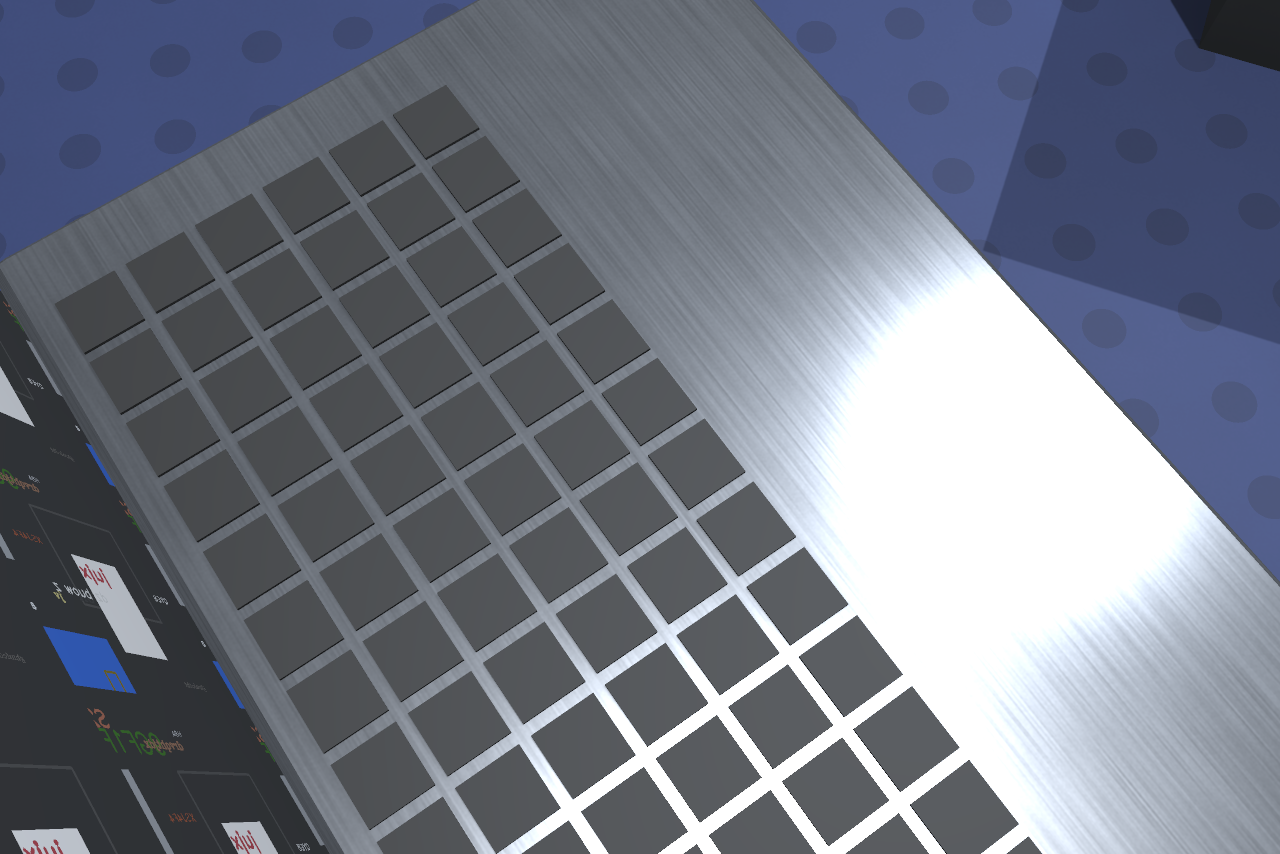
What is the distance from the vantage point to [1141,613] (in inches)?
11.79

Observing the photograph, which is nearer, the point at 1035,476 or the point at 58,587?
the point at 58,587

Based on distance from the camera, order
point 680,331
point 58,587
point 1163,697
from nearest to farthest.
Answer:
point 58,587 < point 1163,697 < point 680,331

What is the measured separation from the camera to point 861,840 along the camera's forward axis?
281mm

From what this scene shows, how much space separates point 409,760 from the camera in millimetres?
287

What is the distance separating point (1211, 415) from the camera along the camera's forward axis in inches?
13.00

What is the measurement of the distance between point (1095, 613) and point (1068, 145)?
0.131m

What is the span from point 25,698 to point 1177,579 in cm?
23.3

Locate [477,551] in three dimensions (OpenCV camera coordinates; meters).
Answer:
(-0.036, 0.028, 0.304)

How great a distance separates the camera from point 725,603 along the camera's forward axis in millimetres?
299

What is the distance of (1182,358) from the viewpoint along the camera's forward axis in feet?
1.102

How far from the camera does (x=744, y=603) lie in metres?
0.300

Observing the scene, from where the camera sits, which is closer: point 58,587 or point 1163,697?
point 58,587

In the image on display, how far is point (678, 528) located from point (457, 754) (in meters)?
0.069

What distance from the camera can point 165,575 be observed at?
29.3cm

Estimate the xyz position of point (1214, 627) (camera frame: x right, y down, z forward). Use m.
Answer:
(0.126, 0.044, 0.298)

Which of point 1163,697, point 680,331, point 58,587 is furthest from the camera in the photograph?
point 680,331

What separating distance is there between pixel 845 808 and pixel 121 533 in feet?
0.533

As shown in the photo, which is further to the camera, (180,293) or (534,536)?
(180,293)

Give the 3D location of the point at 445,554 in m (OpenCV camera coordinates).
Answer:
(-0.043, 0.028, 0.304)

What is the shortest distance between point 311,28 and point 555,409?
13.9 centimetres

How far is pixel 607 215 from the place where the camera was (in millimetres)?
338

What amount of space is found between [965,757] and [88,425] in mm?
210
